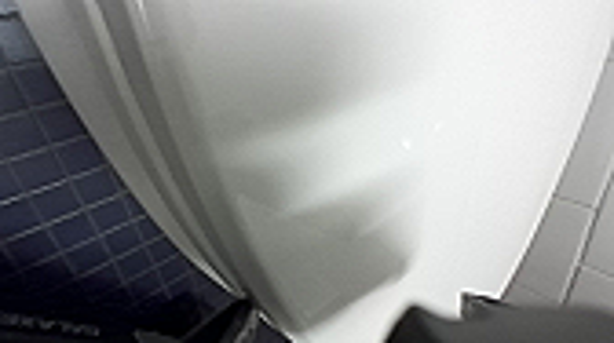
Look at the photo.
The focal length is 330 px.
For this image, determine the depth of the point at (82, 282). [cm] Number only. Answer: 53.5
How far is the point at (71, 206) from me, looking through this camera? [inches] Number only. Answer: 19.4
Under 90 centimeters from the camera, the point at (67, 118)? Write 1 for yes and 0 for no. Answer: 1
